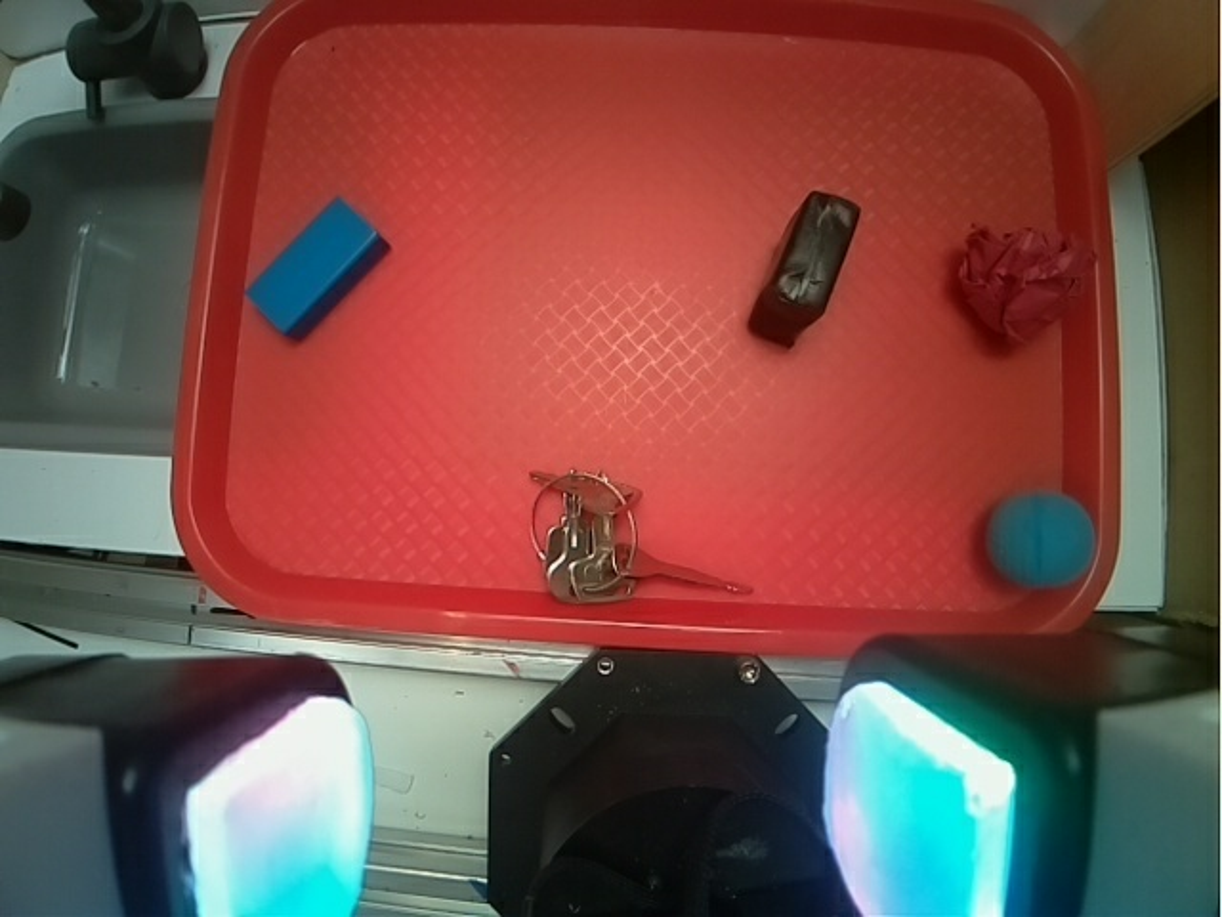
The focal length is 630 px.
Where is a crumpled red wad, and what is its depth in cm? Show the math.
Location: (1022, 285)
Edges: (963, 249), (1066, 306)
Size in the image = √((1066 − 963)² + (306 − 249)²) = 118 px
Real size ≈ 4.8 cm
Depth = focal length × real size / size in the image = 630 × 4.8 / 118 = 25.6 cm
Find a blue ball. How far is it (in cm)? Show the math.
Location: (1041, 537)
Edges: (988, 539), (1095, 539)
Size in the image = 1095 − 988 = 107 px
Real size ≈ 4.3 cm
Depth = focal length × real size / size in the image = 630 × 4.3 / 107 = 25.3 cm
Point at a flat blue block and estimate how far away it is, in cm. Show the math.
Location: (316, 264)
Edges: (267, 320), (365, 222)
Size in the image = √((365 − 267)² + (320 − 222)²) = 139 px
Real size ≈ 6.3 cm
Depth = focal length × real size / size in the image = 630 × 6.3 / 139 = 28.6 cm
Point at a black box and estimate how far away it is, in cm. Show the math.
Location: (802, 268)
Edges: (773, 343), (837, 198)
Size in the image = √((837 − 773)² + (343 − 198)²) = 158 px
Real size ≈ 6.2 cm
Depth = focal length × real size / size in the image = 630 × 6.2 / 158 = 24.7 cm
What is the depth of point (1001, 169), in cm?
28.2
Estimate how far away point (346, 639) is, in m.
0.278
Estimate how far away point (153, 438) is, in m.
0.295
